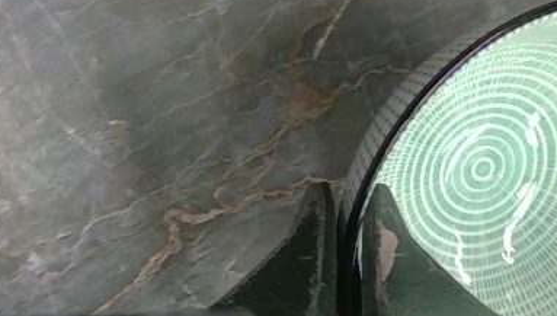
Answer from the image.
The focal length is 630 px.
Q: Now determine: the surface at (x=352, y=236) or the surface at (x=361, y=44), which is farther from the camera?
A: surface at (x=361, y=44)
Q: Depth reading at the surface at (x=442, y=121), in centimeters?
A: 15.9
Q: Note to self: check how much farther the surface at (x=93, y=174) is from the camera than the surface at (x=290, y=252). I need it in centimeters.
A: 6.1
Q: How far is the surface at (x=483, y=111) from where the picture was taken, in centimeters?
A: 16.1
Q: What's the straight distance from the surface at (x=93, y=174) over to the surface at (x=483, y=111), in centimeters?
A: 10.1
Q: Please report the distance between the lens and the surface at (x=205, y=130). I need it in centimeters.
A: 16.7
